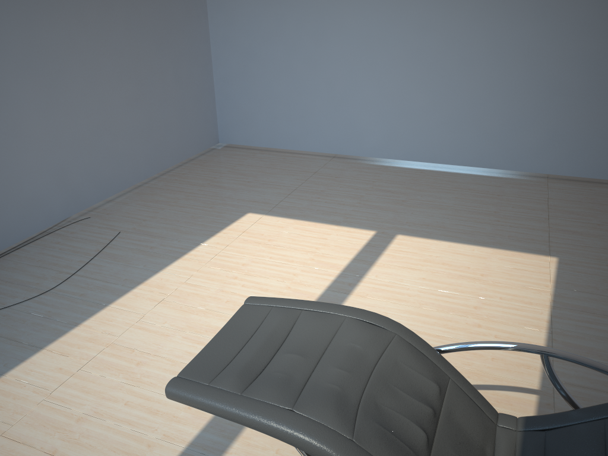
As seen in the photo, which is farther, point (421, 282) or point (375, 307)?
point (421, 282)

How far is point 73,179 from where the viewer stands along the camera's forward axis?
4730 millimetres

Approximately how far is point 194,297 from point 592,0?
4.41 meters

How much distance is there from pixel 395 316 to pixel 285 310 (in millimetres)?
1364

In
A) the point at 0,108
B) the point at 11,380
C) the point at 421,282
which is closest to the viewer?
the point at 11,380

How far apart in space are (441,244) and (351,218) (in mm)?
869

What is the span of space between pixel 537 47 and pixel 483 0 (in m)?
0.70

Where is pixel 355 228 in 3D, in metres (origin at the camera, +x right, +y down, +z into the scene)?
(0.44, 0.01, 4.48)

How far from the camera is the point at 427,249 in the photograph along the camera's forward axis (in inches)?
162

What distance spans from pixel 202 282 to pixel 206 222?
1.07 metres

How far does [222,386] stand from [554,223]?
3.72 metres

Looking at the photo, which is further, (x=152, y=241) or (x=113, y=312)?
(x=152, y=241)

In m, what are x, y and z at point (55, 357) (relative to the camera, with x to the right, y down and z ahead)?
(-1.40, 0.73, 2.97)

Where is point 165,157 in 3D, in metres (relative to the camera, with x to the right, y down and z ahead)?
(-1.55, -0.80, 5.93)

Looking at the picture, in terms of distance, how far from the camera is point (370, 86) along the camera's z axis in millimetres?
5890

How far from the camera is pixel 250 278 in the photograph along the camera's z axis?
12.3 ft

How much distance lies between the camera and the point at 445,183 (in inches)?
215

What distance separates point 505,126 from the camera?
18.1 feet

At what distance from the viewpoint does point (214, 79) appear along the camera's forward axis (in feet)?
21.7

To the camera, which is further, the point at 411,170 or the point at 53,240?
the point at 411,170

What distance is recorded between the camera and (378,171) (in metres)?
5.85

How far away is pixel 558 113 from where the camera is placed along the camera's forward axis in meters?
5.28

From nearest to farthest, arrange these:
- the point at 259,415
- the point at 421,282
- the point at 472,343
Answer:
the point at 259,415 < the point at 472,343 < the point at 421,282
